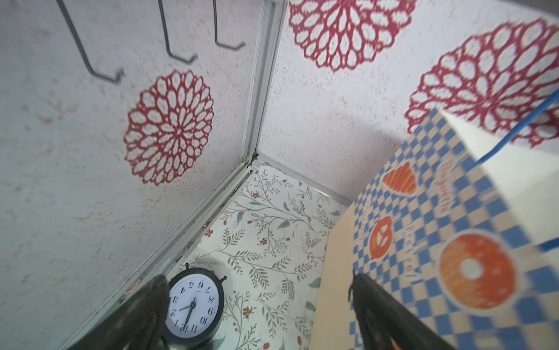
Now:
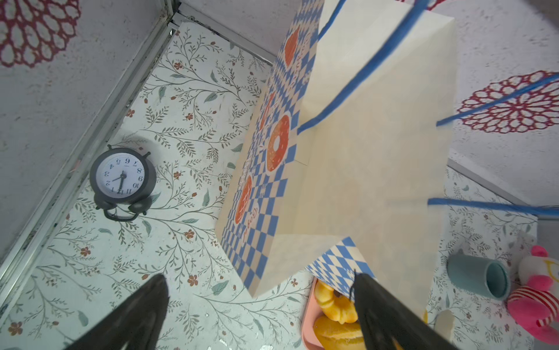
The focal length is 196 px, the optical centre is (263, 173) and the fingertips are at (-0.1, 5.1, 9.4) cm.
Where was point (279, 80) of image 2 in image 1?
[394, 206]
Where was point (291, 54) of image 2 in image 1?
[406, 183]
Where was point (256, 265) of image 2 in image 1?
out of view
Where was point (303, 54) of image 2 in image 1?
[449, 179]
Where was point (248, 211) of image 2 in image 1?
out of view
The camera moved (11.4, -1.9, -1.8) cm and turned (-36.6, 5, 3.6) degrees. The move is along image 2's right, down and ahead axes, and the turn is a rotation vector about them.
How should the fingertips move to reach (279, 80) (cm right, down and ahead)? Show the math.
Match in image 1: (394, 206)
Lens distortion: small
Without the rotation = (394, 206) rotated by (36.6, -5, -3.6) degrees = (382, 66)
Parallax in x = 382 - 279 = 103 px
Pixels from centre = 382 - 263 = 119 px
Depth = (focal length * move right - pixels from centre * move ahead) / parallax = (196 * 11.4 - 119 * (-1.8)) / 103 = (2234.4 - (-214.2)) / 103 = 2448.6 / 103 = 23.8 cm
Right of the camera: about 2.0 cm
Down from the camera: about -10.5 cm
From the fingertips = (right, down, depth) - fingertips = (2.0, -10.5, 23.8) - (-0.1, 5.1, 9.4) = (2.1, -15.6, 14.4) cm
Between the fingers? no
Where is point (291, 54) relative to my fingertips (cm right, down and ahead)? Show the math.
Match in image 1: (406, 183)
Lens distortion: small
Without the rotation = (406, 183) rotated by (36.6, -5, -3.6) degrees = (403, 35)
Parallax in x = 403 - 291 = 112 px
Pixels from centre = 403 - 263 = 140 px
Depth = (focal length * move right - pixels from centre * move ahead) / parallax = (196 * 11.4 - 140 * (-1.8)) / 112 = (2234.4 - (-252)) / 112 = 2486.4 / 112 = 22.2 cm
Right of the camera: about 3.2 cm
Down from the camera: about -12.8 cm
From the fingertips = (right, down, depth) - fingertips = (3.2, -12.8, 22.2) - (-0.1, 5.1, 9.4) = (3.3, -17.9, 12.8) cm
Between the fingers? no
